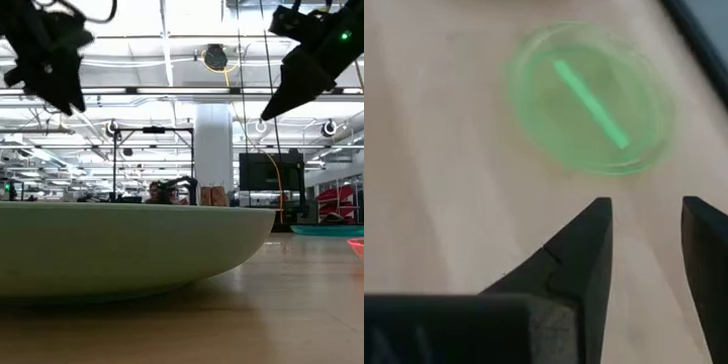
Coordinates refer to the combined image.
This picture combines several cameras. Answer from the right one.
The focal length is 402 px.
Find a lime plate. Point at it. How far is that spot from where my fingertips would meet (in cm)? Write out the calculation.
Where the fingertips would meet: pixel (644, 212), depth ≈ 10.9 cm
Lime plate: pixel (589, 118), depth ≈ 34.2 cm
Forward = object depth − fingertip depth = 34.2 − 10.9 = 23.3 cm
Right of the fingertips ≈ -2.4 cm
Down from the fingertips ≈ -4.1 cm
Distance = √(forward² + right² + down²) = √(23.3² + (-2.4)² + (-4.1)²) = 23.8 cm
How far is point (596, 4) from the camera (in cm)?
42.4
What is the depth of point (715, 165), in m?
0.374
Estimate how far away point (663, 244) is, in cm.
30.9
